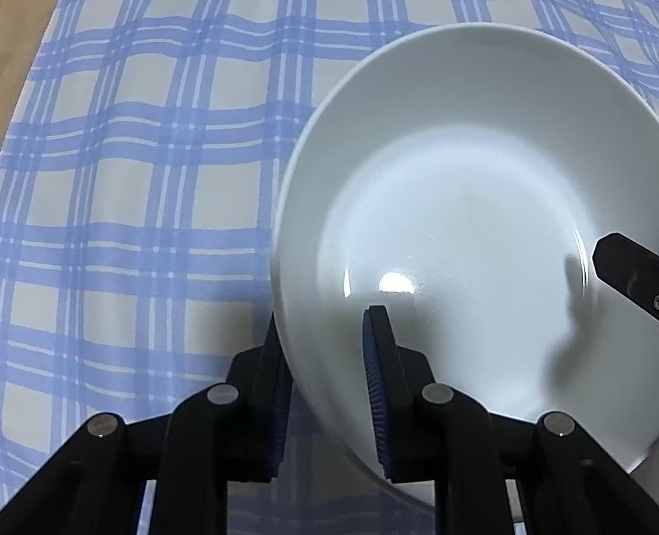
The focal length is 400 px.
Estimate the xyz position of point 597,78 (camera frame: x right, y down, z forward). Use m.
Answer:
(0.096, -0.064, 0.107)

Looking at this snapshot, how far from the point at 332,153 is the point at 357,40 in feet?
0.317

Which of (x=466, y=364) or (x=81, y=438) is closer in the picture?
(x=81, y=438)

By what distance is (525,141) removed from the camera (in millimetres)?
144

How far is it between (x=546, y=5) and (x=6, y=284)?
0.342 m

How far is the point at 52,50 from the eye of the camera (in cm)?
17.0

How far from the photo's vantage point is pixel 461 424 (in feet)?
0.234

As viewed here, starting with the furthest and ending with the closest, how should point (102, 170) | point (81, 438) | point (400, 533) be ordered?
1. point (102, 170)
2. point (400, 533)
3. point (81, 438)

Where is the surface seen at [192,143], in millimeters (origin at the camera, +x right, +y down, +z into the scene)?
(-61, -53, 163)

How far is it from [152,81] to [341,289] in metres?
0.135

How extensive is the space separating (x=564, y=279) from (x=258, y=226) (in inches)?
5.15

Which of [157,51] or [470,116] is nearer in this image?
[470,116]

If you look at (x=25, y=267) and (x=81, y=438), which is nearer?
(x=81, y=438)

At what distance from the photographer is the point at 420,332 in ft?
0.483

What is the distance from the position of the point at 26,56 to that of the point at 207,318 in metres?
0.211

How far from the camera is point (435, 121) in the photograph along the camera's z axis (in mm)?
141

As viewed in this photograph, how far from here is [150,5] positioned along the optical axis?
0.176m

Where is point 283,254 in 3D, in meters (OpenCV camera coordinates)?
(-0.012, -0.003, 0.101)

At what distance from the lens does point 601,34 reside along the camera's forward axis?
17.8cm

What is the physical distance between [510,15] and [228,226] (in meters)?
0.195

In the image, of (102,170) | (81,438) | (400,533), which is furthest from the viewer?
(102,170)

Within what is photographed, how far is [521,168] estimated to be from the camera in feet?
0.490

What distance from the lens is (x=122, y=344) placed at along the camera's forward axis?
0.147 meters
